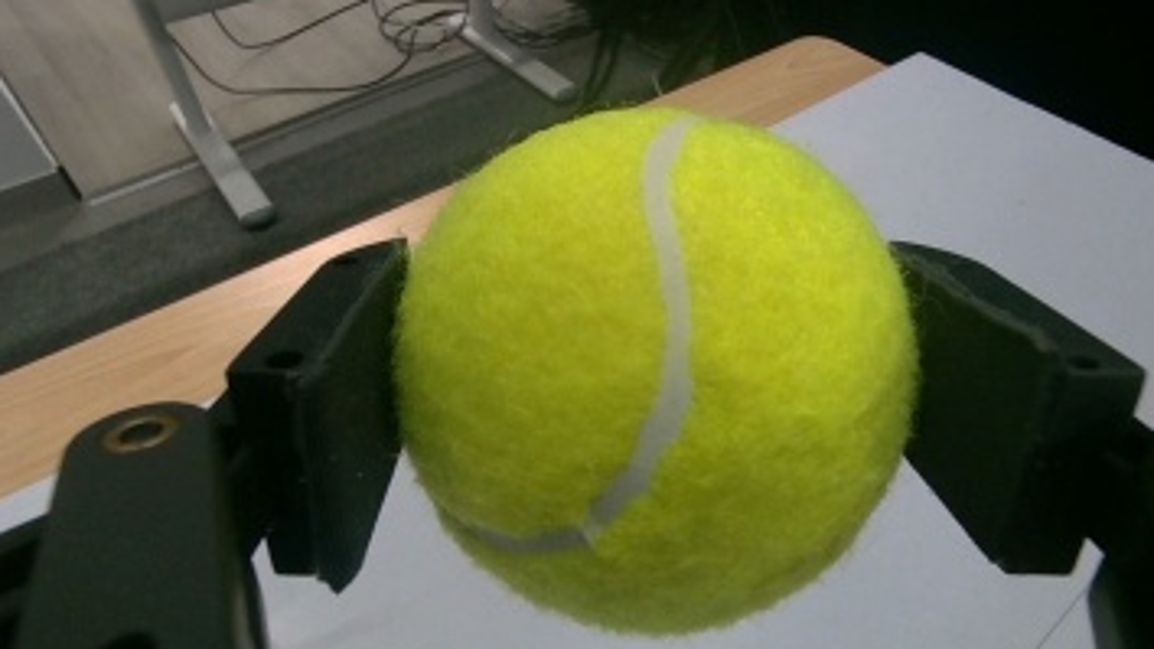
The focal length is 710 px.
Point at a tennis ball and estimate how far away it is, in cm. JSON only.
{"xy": [653, 353], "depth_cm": 7.8}
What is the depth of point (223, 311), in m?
0.394
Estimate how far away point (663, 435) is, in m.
0.078
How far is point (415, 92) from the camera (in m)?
1.789
